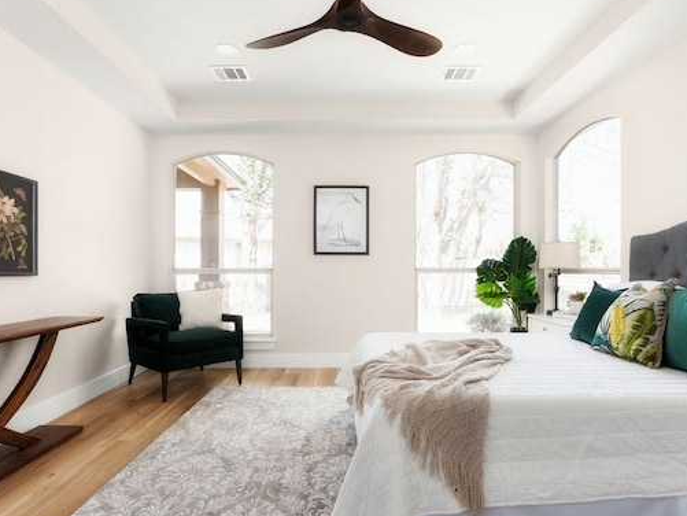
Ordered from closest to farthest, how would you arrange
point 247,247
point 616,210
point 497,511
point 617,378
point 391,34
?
point 497,511 → point 617,378 → point 391,34 → point 616,210 → point 247,247

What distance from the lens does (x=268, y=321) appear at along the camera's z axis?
16.3ft

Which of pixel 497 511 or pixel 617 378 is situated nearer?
pixel 497 511

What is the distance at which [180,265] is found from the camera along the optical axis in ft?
16.3

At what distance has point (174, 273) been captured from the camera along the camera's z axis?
194 inches

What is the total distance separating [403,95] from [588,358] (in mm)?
2936

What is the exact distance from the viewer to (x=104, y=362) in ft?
13.0

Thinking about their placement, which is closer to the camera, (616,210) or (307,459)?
(307,459)

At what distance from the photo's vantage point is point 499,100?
14.3ft

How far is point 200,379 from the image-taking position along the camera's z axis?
14.2ft

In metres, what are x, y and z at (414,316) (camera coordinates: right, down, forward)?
(0.77, 0.63, 4.84)

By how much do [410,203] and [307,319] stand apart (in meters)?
1.68

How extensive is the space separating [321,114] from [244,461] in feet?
10.5

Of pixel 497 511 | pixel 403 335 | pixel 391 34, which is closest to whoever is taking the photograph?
pixel 497 511

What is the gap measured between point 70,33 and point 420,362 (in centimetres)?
289

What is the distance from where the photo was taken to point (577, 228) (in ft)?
13.8

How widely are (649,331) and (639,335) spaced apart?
46 mm

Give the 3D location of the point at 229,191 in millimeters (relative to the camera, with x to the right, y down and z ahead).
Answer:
(-1278, -748, 4991)

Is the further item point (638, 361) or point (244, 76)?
point (244, 76)

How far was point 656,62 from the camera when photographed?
119 inches

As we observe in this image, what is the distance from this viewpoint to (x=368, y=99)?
435 centimetres

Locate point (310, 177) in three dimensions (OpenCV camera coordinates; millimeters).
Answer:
(-359, -877, 4844)

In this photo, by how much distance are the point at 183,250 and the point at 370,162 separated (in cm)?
230
